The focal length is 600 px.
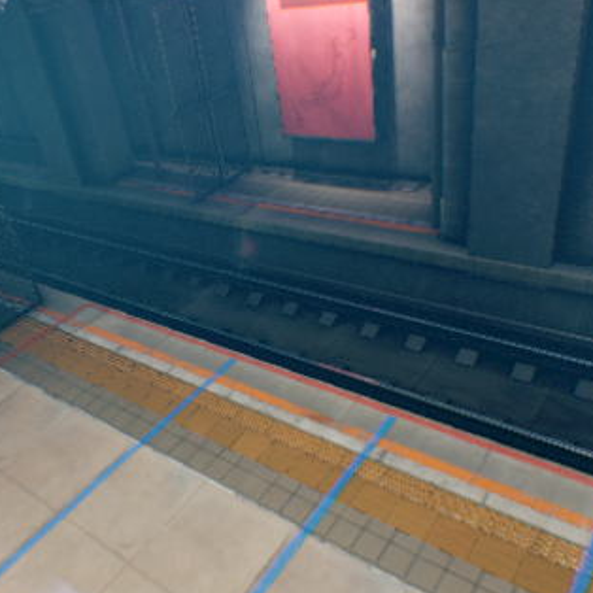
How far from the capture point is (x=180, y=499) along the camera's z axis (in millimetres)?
8019

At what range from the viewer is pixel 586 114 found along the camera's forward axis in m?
10.5

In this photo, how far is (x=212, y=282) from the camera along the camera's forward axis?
1542cm

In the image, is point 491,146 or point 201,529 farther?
point 491,146

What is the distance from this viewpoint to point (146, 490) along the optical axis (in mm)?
8220

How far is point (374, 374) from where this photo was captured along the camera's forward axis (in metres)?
11.7

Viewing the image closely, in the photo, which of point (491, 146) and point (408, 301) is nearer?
point (491, 146)

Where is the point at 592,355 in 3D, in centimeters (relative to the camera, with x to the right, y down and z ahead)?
(531, 113, 1171)

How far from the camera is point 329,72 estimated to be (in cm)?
1450

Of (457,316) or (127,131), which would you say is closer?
(457,316)

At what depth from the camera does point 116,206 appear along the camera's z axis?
18.5 meters

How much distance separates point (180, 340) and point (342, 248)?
4756mm

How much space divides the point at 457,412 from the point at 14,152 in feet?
69.7

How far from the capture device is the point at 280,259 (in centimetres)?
1525

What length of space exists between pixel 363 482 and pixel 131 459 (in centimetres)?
343

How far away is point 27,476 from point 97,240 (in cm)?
1018

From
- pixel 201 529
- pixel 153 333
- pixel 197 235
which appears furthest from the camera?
pixel 197 235

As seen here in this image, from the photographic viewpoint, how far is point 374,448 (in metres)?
8.50

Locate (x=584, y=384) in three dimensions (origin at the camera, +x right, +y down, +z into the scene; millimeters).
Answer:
(4753, 1515, 10713)

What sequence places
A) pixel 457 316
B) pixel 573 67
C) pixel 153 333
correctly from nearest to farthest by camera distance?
pixel 573 67, pixel 153 333, pixel 457 316

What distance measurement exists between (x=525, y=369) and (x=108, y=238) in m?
13.1

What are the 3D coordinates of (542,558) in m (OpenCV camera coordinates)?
(2.68, 2.92, 6.91)

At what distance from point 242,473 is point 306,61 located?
10233 mm
